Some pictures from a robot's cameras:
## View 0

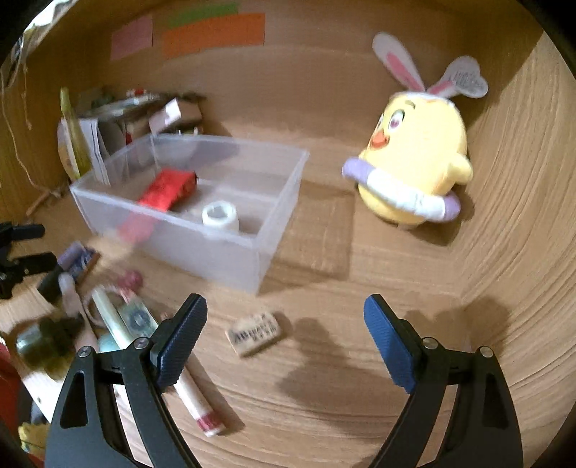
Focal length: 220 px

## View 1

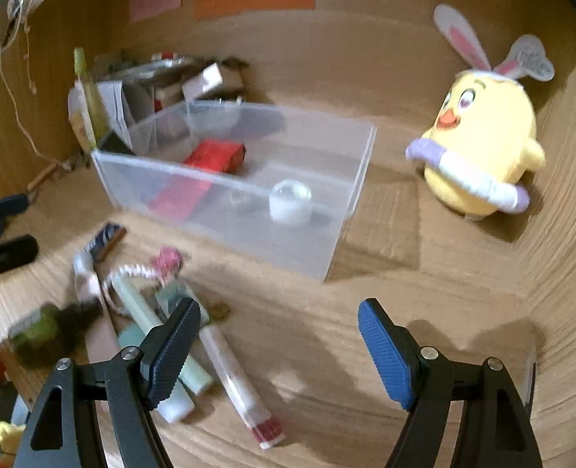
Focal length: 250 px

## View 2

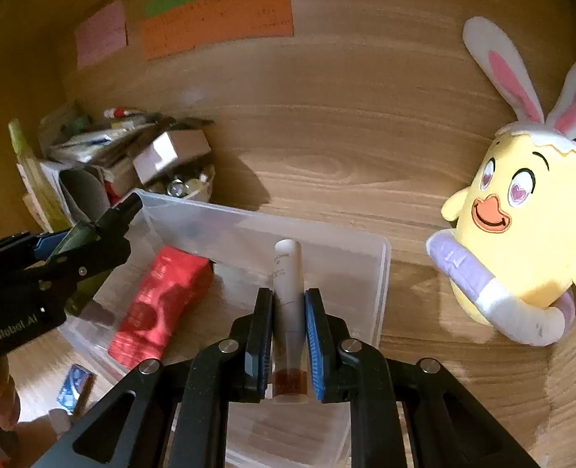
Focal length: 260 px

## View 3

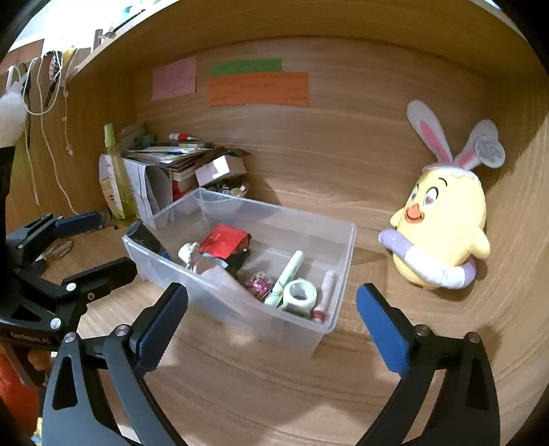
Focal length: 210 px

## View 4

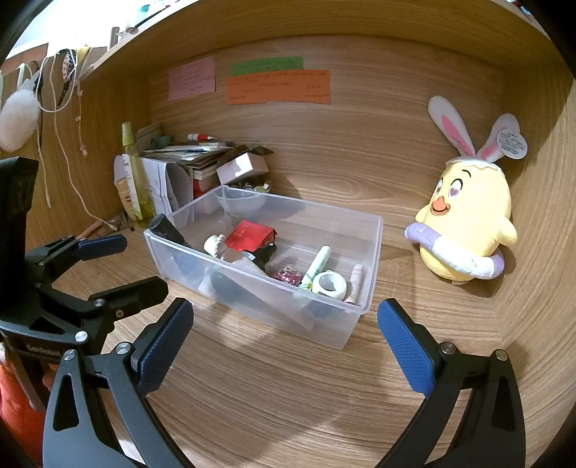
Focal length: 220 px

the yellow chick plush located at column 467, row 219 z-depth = 197 mm
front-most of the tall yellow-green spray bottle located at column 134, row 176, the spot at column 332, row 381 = the spot at column 332, row 381
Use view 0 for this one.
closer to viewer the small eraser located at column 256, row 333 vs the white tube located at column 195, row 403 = the white tube
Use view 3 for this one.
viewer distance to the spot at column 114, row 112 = 376 mm
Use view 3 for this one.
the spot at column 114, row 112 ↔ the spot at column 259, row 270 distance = 534 mm
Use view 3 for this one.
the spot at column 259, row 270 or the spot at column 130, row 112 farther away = the spot at column 130, row 112
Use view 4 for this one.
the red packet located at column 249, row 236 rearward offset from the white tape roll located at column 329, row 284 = 68 mm
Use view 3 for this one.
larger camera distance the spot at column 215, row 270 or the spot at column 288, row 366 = the spot at column 215, row 270
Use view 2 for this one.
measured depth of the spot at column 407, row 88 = 201 mm
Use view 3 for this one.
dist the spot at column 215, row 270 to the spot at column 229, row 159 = 215 mm
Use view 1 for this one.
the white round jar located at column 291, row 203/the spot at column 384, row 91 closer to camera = the white round jar located at column 291, row 203
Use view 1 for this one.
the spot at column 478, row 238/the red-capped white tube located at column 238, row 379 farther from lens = the spot at column 478, row 238
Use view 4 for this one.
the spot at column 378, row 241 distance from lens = 225 mm
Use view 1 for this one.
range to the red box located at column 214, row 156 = 274 mm
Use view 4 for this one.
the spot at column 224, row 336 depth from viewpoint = 211 mm
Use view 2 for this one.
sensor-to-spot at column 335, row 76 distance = 218 mm
